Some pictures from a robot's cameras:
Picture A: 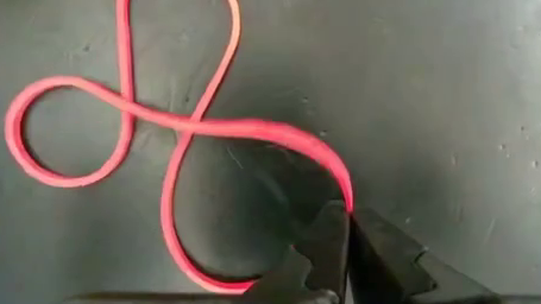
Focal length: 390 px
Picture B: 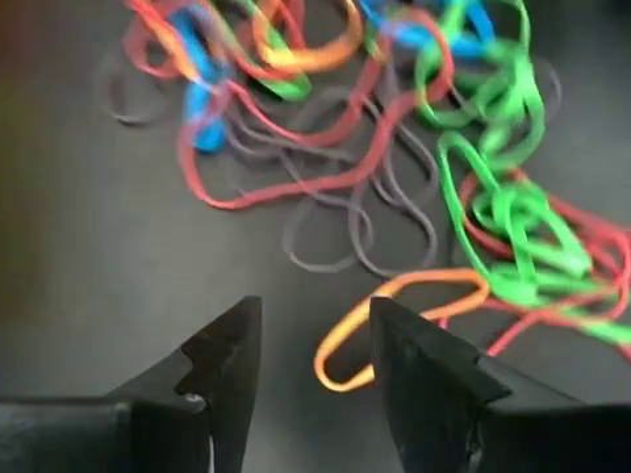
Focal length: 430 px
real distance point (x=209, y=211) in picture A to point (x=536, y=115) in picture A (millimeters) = 99
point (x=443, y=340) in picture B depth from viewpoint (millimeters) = 81
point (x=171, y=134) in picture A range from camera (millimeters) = 103
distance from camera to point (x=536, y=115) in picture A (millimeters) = 106
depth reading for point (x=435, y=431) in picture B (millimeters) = 72
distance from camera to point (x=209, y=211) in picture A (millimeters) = 105
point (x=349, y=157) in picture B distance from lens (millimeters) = 195
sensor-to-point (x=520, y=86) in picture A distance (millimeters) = 105
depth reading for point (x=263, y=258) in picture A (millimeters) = 107
